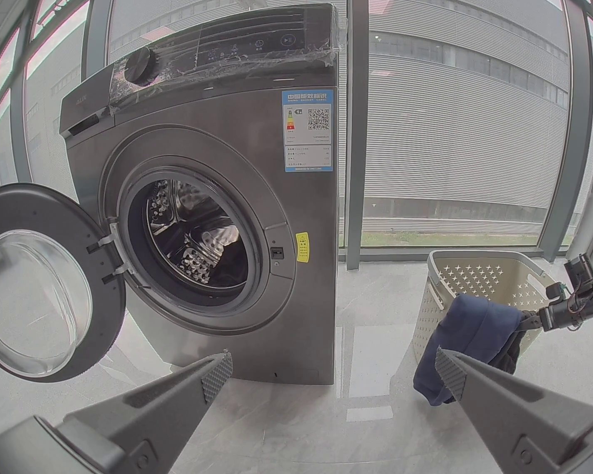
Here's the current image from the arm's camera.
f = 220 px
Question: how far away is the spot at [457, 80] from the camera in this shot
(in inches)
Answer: around 29.7 inches

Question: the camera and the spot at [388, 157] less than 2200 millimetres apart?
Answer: yes

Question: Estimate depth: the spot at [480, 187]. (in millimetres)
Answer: around 962 millimetres

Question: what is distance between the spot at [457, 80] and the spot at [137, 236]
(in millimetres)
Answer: around 1415 millimetres

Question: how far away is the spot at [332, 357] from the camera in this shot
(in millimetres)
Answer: around 481 millimetres

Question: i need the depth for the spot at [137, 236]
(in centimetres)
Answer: around 44.5 centimetres

